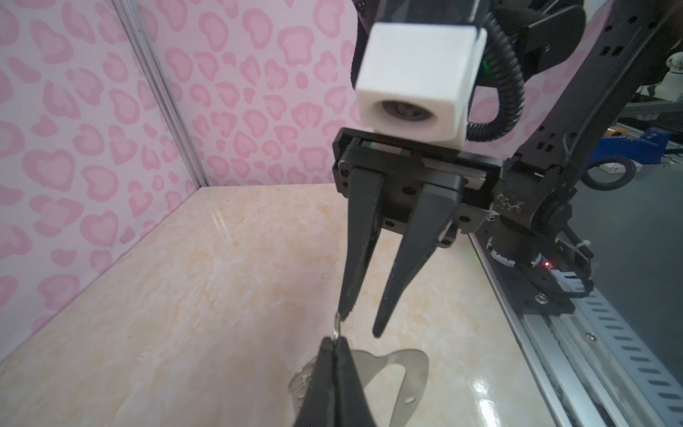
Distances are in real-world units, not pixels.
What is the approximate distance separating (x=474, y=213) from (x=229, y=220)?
1.791 ft

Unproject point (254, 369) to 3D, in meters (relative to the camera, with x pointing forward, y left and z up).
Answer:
(0.300, 0.097, -0.183)

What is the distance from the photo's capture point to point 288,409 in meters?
0.263

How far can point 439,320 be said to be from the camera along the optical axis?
1.061 ft

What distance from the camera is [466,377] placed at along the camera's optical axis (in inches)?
10.58

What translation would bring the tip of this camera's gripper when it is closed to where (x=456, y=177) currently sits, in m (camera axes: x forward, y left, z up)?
(0.032, -0.066, 0.068)

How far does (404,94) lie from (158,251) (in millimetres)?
600

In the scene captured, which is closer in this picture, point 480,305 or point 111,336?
point 480,305

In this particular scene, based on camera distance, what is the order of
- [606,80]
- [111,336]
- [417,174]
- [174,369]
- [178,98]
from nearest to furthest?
[417,174]
[606,80]
[174,369]
[111,336]
[178,98]

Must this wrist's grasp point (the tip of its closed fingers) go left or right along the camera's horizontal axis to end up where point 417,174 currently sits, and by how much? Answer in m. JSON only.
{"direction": "right", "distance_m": 0.048}

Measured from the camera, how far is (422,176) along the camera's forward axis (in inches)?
5.15

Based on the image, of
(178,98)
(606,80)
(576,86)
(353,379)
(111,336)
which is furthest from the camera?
(178,98)

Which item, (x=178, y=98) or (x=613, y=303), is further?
(x=178, y=98)

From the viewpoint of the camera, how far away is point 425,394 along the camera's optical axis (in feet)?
0.853

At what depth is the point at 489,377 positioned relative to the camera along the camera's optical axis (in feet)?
0.871

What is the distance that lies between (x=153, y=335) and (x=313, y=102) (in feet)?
1.842

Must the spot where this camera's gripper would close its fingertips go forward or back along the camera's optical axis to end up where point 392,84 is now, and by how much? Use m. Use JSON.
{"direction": "back", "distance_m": 0.025}

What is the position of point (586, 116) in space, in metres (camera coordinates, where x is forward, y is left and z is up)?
(0.265, -0.282, 0.101)

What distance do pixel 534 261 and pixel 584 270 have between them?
0.229 feet

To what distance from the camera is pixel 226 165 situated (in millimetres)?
752

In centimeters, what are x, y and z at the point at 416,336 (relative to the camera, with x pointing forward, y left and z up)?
(31.0, -11.0, -15.0)

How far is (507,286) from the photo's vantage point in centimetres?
34.0

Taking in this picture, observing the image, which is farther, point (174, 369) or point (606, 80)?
point (174, 369)

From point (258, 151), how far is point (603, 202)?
0.807 m

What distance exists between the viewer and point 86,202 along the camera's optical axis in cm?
48.0

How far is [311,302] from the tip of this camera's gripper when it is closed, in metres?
0.287

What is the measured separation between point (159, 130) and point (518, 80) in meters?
0.780
